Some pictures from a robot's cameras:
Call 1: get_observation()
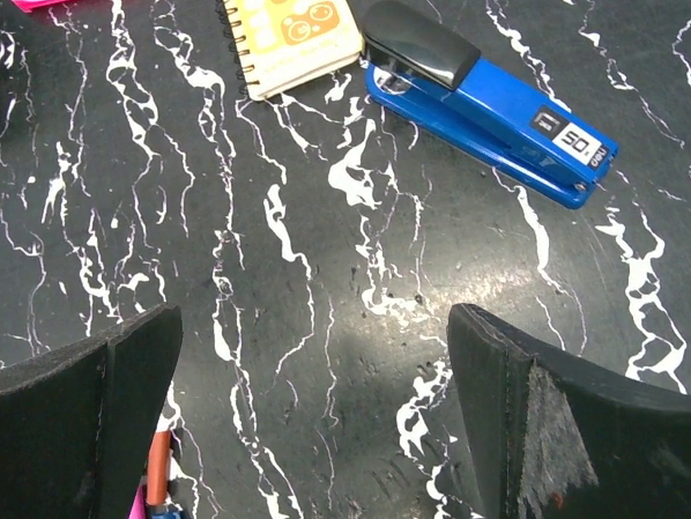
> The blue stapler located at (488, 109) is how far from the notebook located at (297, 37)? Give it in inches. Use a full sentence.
The Euclidean distance from the notebook located at (297, 37) to the blue stapler located at (488, 109) measures 5.7 inches.
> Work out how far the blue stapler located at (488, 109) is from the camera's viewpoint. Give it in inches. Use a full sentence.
The range from the camera to the blue stapler located at (488, 109) is 8.9 inches.
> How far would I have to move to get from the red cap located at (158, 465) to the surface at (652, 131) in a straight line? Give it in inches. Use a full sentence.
The surface at (652, 131) lies at a distance from the red cap located at (158, 465) of about 13.4 inches.
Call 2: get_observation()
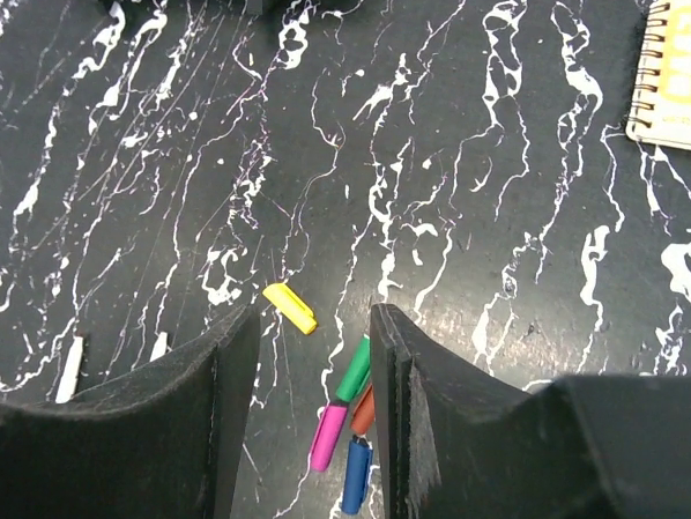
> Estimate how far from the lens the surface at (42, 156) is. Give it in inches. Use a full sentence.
From the viewpoint of this photo, the surface at (42, 156) is 14.7 inches away.
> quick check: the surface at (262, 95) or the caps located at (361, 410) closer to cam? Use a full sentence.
Between the surface at (262, 95) and the caps located at (361, 410), the one that comes first in depth is the caps located at (361, 410).
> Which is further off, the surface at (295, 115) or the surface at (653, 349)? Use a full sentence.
Of the two, the surface at (295, 115) and the surface at (653, 349), the farther is the surface at (295, 115).
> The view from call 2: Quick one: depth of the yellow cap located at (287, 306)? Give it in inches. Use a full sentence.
The yellow cap located at (287, 306) sits 12.0 inches from the camera.
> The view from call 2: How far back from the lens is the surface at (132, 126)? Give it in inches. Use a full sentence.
As far as I can tell, the surface at (132, 126) is 14.4 inches from the camera.
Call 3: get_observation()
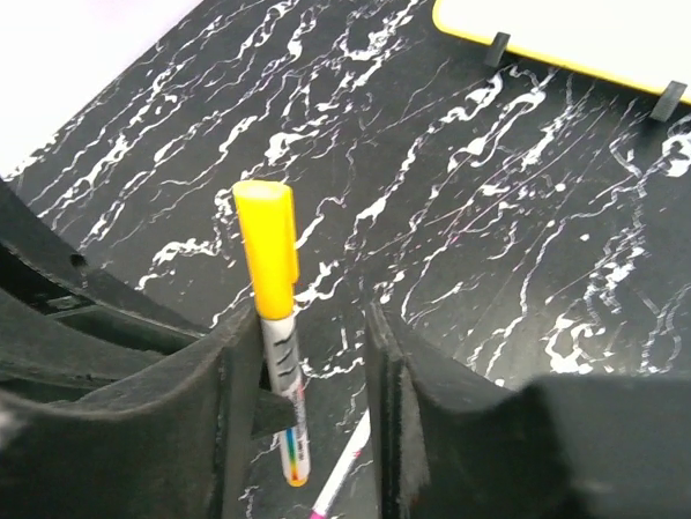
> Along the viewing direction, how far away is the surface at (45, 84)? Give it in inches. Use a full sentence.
Measured from the camera, the surface at (45, 84) is 20.2 inches away.
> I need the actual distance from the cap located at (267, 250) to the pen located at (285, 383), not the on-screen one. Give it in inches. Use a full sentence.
The cap located at (267, 250) and the pen located at (285, 383) are 2.2 inches apart.
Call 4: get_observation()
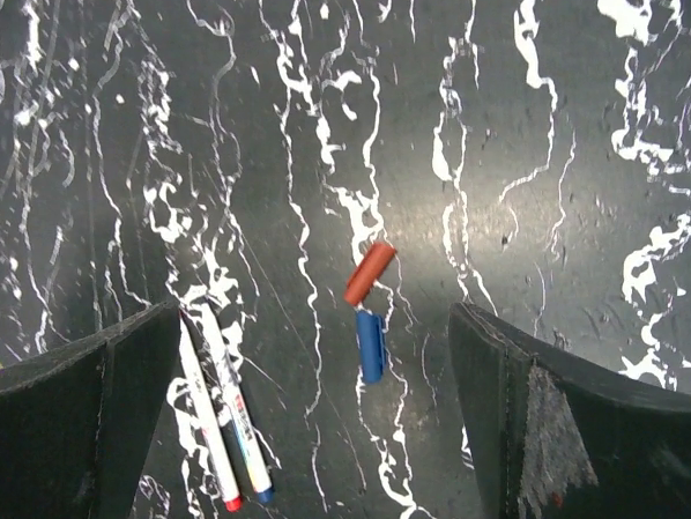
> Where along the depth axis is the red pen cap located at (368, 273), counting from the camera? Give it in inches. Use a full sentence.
From where the picture was taken, the red pen cap located at (368, 273) is about 10.5 inches away.
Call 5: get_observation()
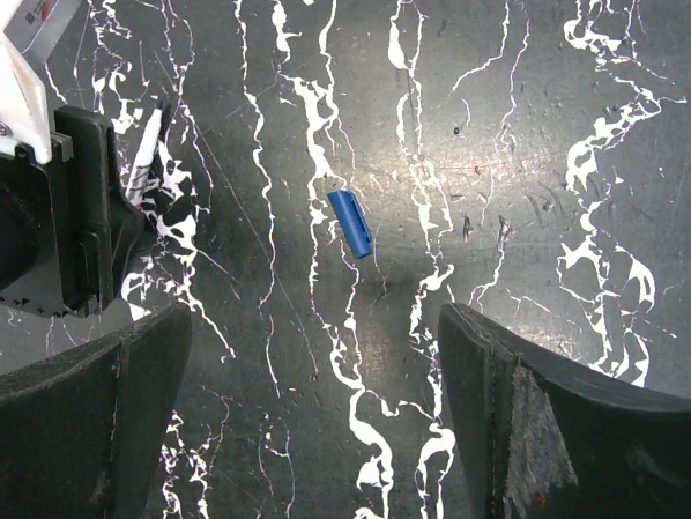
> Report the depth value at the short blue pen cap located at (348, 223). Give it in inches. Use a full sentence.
The short blue pen cap located at (348, 223) is at a depth of 10.5 inches.
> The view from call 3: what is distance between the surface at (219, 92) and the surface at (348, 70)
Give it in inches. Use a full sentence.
The 3D distance between the surface at (219, 92) and the surface at (348, 70) comes to 5.7 inches.
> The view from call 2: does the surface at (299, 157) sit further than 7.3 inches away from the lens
Yes
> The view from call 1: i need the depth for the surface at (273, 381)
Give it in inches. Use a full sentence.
The surface at (273, 381) lies at roughly 10.7 inches from the camera.
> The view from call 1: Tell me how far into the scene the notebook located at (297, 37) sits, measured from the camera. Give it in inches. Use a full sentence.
Looking through the camera, the notebook located at (297, 37) is about 11.8 inches away.
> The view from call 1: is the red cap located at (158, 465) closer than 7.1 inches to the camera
No
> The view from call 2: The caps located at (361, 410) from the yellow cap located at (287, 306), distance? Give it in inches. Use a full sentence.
distance from the caps located at (361, 410) to the yellow cap located at (287, 306) is roughly 3.2 inches
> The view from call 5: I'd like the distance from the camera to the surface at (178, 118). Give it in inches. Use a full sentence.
The surface at (178, 118) has a depth from the camera of 11.3 inches.
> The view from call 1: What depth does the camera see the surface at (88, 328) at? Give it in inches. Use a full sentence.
The distance between the camera and the surface at (88, 328) comes out to 12.1 inches.
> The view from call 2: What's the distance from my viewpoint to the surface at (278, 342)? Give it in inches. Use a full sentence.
In camera coordinates, the surface at (278, 342) has a depth of 12.2 inches.
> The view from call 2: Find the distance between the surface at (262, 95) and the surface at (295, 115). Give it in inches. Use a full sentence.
A string stretched from the surface at (262, 95) to the surface at (295, 115) would measure 1.3 inches.
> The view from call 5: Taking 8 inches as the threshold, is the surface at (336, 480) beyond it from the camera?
Yes
